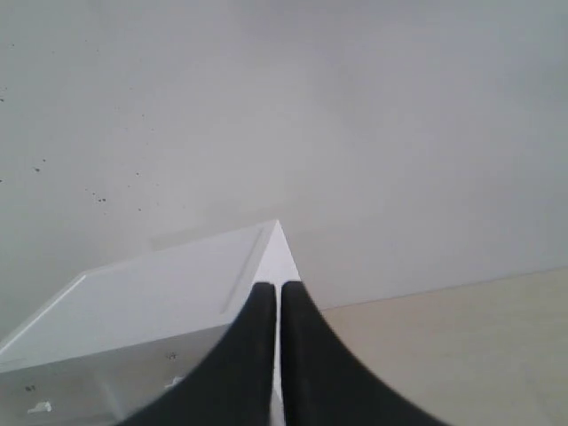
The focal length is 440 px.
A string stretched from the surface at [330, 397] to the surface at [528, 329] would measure 0.659 metres.
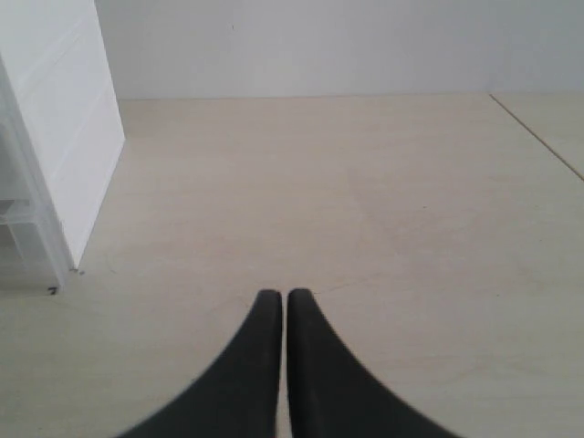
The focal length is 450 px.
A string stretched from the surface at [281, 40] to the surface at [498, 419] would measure 0.517 metres.
